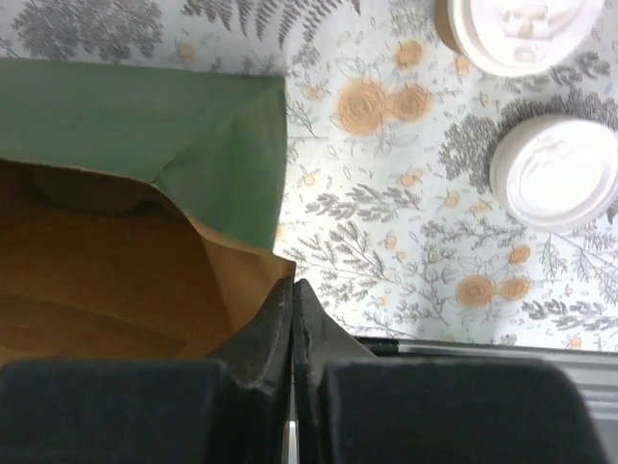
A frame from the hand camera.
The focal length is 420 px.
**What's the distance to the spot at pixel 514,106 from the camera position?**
approximately 362mm

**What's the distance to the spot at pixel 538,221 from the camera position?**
approximately 360mm

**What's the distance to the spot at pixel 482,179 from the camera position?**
approximately 386mm

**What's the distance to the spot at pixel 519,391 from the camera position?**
approximately 32mm

